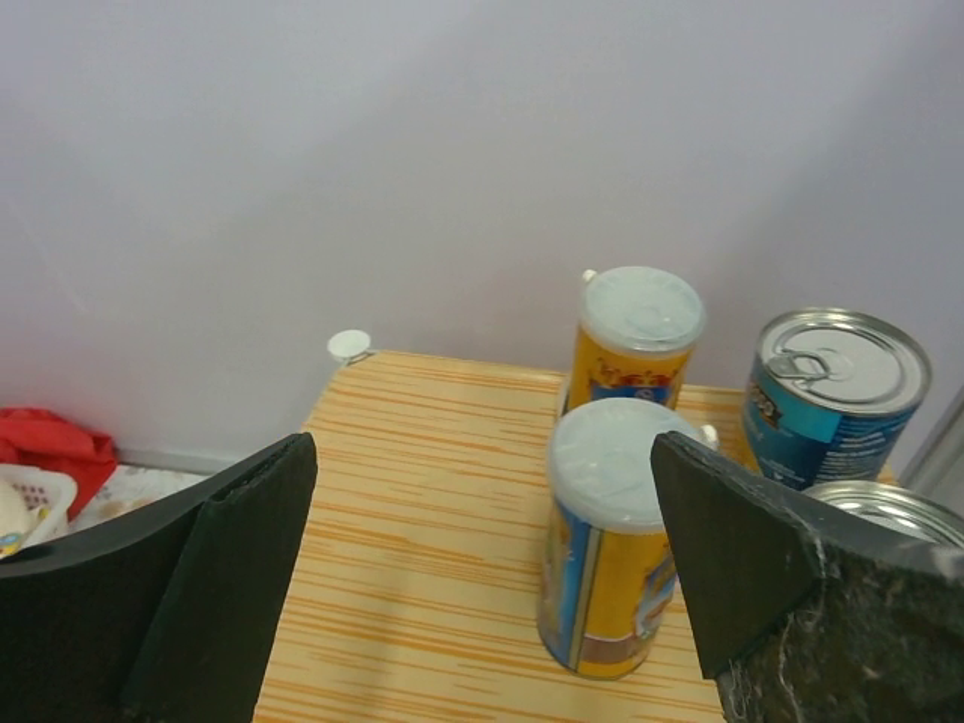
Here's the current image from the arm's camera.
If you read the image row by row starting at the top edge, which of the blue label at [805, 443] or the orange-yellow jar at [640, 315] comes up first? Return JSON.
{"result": "the orange-yellow jar"}
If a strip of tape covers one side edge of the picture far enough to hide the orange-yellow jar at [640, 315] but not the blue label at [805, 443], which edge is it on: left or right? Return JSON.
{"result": "left"}
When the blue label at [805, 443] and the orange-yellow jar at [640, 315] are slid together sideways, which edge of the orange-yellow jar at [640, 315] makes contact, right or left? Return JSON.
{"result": "right"}
